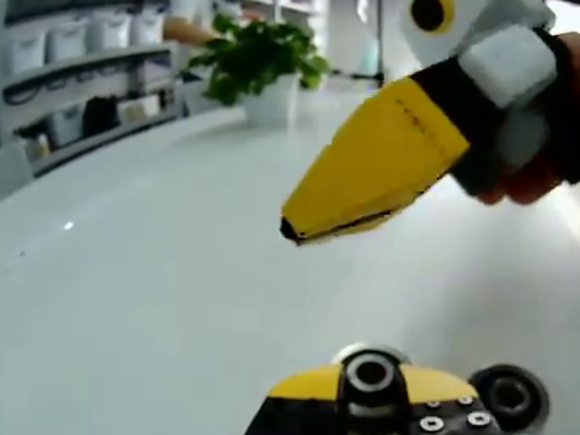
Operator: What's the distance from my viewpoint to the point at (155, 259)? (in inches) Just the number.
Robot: 10.2
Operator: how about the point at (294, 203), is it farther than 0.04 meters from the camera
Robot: yes
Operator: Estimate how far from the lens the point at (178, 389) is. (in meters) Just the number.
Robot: 0.140
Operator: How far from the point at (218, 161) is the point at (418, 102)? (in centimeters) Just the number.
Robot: 48.0
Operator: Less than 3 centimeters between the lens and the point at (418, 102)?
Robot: no
